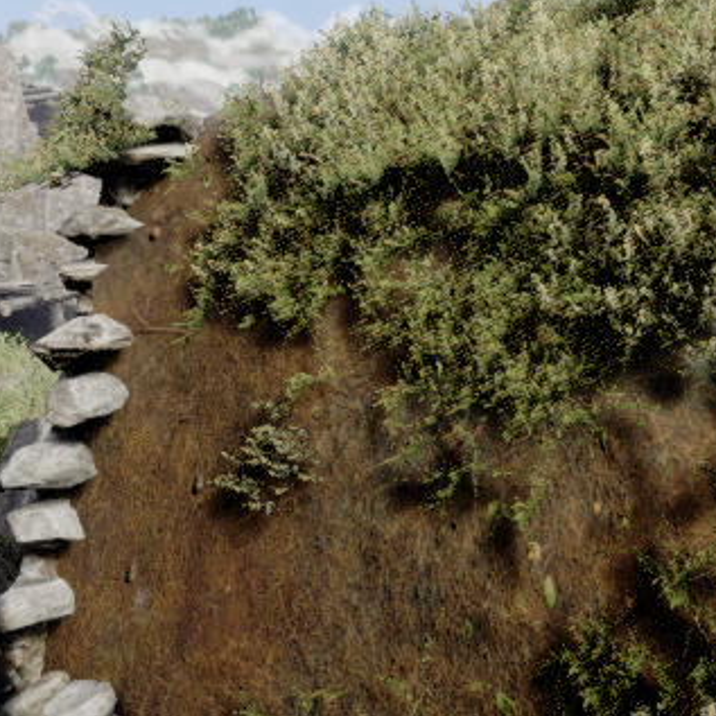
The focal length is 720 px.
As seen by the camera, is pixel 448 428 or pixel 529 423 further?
pixel 448 428

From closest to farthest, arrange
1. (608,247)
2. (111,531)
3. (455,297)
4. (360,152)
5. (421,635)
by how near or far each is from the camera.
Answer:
1. (608,247)
2. (421,635)
3. (455,297)
4. (360,152)
5. (111,531)

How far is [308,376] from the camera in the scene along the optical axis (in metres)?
2.71

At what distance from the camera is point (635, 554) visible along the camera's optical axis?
205 centimetres

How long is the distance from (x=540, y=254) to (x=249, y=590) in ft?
5.29

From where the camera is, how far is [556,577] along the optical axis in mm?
2152

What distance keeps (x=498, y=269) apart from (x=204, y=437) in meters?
1.34

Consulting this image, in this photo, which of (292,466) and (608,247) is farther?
(292,466)

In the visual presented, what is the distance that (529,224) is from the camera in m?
2.52

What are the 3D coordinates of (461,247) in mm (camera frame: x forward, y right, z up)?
(2677, 401, 419)

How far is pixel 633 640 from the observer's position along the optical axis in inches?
77.6

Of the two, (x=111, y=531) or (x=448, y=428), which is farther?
(x=111, y=531)

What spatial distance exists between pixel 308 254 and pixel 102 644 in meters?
1.81

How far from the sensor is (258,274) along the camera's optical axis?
2982 millimetres

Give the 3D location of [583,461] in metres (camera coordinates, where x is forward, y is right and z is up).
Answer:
(2.19, 0.71, -0.32)

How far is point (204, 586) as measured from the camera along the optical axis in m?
2.92

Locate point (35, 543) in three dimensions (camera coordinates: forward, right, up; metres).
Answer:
(3.35, -1.35, -0.79)

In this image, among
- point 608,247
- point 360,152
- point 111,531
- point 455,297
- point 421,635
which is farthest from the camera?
point 111,531

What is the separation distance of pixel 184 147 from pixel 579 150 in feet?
6.05

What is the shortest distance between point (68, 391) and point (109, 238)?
0.67m

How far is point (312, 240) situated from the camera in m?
2.94

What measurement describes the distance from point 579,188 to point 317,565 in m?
1.61

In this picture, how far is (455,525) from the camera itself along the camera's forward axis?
236 centimetres
